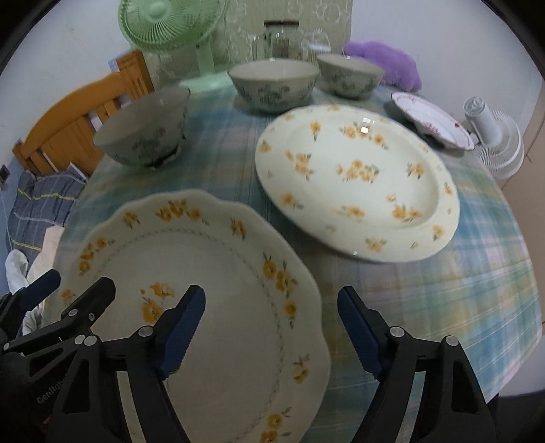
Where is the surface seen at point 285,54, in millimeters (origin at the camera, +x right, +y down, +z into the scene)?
(29, -364, 311)

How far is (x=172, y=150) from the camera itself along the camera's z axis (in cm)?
21.0

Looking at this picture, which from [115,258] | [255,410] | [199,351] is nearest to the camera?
[255,410]

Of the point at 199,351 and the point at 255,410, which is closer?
the point at 255,410

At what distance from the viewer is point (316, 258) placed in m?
0.157

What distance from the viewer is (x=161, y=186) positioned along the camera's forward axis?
204 mm

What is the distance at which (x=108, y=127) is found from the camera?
0.581 feet

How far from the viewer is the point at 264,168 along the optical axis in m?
0.163

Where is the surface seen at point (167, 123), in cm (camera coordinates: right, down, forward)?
(-9.9, -10.5, 16.2)

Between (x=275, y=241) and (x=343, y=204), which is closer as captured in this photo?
(x=275, y=241)

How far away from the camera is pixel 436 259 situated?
0.149 meters

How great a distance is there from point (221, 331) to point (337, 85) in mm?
376

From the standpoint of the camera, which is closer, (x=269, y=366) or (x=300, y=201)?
(x=269, y=366)

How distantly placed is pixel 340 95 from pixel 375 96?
0.299 ft

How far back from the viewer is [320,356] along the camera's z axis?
0.092 metres

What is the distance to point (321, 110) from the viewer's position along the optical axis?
21.4 centimetres

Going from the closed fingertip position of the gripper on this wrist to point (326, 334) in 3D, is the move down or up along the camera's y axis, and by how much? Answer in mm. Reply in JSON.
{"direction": "down", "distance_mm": 33}

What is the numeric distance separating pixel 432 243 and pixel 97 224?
1.078ft

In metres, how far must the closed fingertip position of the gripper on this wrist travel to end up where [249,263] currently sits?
0.023

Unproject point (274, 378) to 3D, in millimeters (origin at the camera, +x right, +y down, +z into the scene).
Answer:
(2, 85, 101)

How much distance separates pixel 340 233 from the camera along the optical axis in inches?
5.14

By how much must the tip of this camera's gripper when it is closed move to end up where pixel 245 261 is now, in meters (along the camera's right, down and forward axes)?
(-0.018, -0.018, 0.009)

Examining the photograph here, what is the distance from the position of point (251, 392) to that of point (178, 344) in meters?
0.062

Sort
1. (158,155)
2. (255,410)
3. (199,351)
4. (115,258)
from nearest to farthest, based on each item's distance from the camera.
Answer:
1. (255,410)
2. (199,351)
3. (115,258)
4. (158,155)

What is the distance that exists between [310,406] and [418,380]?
99 mm

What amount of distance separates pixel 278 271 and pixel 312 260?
0.043 meters

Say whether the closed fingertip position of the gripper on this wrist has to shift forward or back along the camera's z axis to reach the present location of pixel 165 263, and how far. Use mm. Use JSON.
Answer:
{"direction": "forward", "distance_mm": 19}
